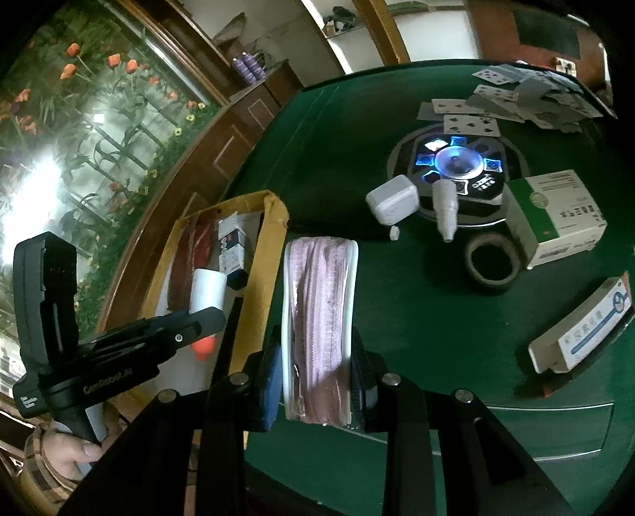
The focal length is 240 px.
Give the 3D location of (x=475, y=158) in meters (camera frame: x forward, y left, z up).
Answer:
(0.237, -0.202, 0.139)

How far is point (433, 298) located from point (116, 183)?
119.2 centimetres

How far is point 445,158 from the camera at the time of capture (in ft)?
0.850

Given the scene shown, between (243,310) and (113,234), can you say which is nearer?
(243,310)

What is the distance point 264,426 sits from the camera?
66 mm

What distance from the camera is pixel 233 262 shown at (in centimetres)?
28.4

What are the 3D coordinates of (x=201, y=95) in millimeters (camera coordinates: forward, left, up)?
(1009, 645, 977)

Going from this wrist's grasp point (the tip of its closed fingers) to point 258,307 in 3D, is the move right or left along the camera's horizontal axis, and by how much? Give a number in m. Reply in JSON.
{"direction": "left", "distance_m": 0.062}

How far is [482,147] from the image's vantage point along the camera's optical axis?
23.8 centimetres

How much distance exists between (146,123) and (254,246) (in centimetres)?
114.7

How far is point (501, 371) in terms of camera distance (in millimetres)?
143

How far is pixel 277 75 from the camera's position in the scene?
120.8 cm

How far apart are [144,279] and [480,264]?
1090 millimetres

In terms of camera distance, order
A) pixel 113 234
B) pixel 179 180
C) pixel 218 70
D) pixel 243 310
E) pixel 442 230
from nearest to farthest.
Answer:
pixel 442 230
pixel 243 310
pixel 113 234
pixel 179 180
pixel 218 70

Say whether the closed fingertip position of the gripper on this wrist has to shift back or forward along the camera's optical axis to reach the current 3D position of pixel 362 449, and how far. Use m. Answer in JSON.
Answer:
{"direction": "forward", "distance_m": 0.037}

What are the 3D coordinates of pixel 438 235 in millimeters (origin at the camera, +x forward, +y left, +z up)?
(224, -125, 34)

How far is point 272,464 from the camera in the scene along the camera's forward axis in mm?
190

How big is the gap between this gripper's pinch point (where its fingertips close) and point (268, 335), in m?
0.154

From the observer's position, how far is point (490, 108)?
0.257 meters

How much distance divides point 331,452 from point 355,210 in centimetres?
26.5

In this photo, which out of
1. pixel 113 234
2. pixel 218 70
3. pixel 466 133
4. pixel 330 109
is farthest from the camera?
pixel 218 70

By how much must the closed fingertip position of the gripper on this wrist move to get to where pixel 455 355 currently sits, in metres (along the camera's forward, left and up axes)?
(0.041, -0.115, -0.035)

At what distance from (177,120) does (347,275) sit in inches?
54.12

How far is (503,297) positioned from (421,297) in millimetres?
79

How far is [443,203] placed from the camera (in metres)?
0.212

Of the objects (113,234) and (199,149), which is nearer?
(113,234)

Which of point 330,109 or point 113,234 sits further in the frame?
point 113,234
